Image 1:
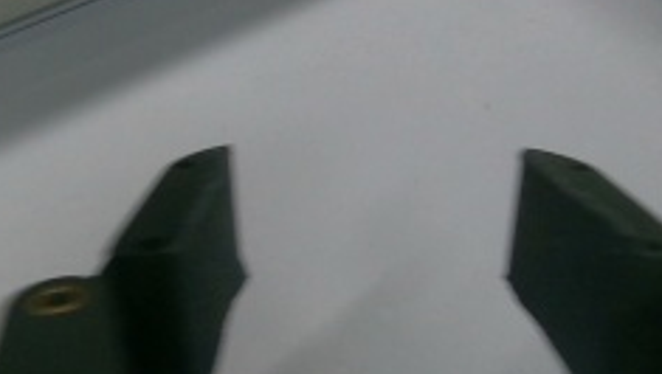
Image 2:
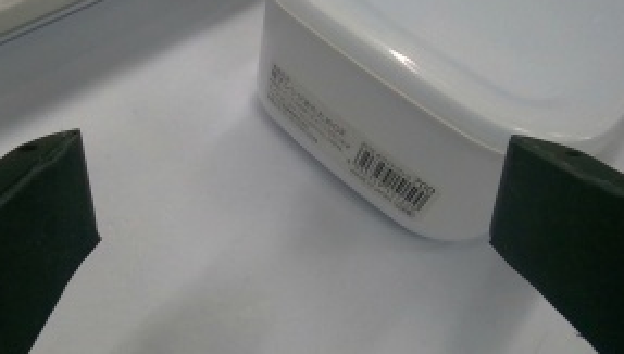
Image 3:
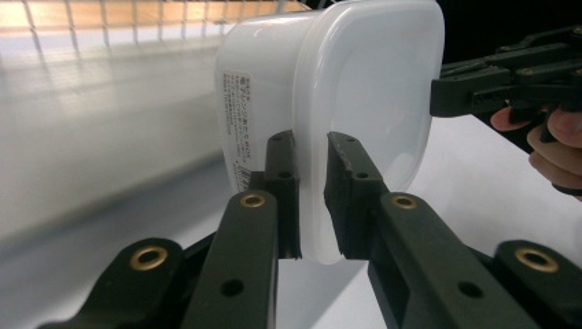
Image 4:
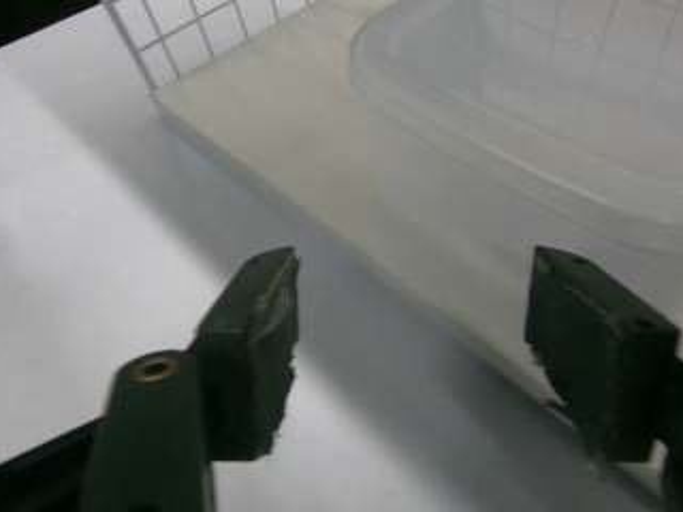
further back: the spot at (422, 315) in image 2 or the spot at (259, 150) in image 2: The spot at (259, 150) in image 2.
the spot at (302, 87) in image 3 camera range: 4.3 in.
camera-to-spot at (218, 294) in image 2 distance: 5.6 in.
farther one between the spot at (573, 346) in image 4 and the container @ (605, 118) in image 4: The container @ (605, 118) in image 4.
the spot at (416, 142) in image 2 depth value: 5.5 in.
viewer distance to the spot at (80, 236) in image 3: 6.8 in.
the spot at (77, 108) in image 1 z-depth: 7.3 in.
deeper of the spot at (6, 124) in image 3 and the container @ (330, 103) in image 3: The spot at (6, 124) in image 3.
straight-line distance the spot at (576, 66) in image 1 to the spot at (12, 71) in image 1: 7.3 in.
